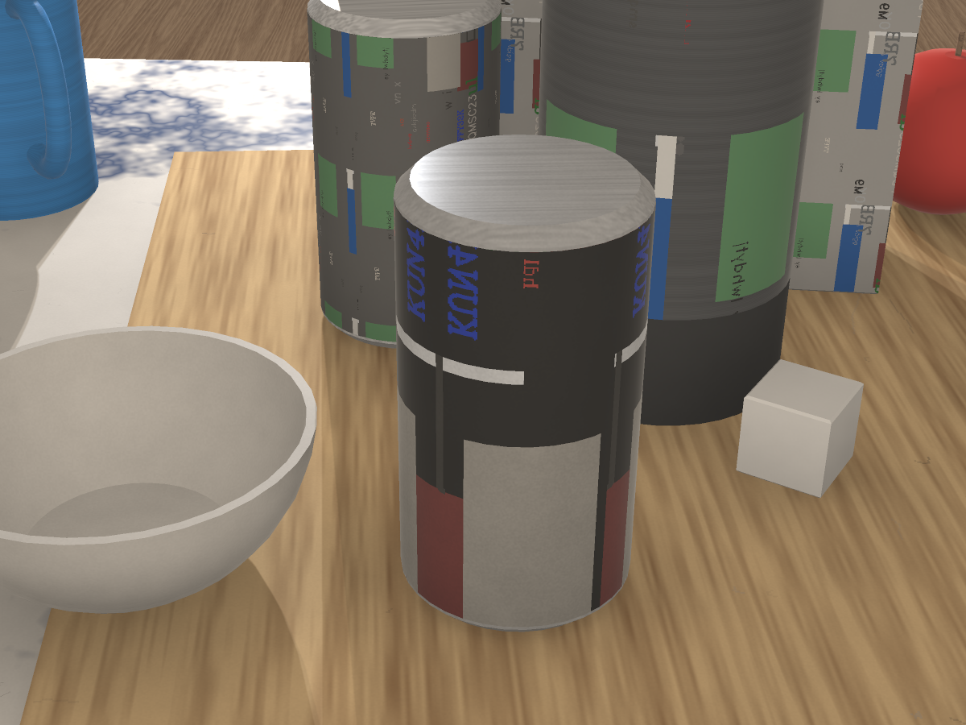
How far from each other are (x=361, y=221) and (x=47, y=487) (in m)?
0.142

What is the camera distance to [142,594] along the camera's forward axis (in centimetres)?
40.2

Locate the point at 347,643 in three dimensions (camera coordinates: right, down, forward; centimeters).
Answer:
(-3.7, 7.6, 42.0)

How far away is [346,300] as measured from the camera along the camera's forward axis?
0.555m

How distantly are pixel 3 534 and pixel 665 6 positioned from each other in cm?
23.4

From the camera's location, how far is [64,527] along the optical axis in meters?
0.458

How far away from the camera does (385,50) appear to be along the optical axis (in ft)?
1.647

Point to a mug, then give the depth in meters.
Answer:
(22, 113), 0.639 meters

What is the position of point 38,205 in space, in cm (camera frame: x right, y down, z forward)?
(-19.0, -6.7, 66.0)

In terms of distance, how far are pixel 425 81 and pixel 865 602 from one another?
216 millimetres

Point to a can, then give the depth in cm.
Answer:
(520,375), 38.0 cm

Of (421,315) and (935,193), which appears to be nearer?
(421,315)

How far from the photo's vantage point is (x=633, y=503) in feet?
1.404

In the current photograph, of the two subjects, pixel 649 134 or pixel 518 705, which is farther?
pixel 649 134

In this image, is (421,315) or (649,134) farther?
(649,134)

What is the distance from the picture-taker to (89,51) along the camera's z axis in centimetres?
291.2

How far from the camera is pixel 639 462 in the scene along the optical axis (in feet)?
1.634

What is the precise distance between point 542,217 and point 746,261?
0.472ft

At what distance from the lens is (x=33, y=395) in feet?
1.541
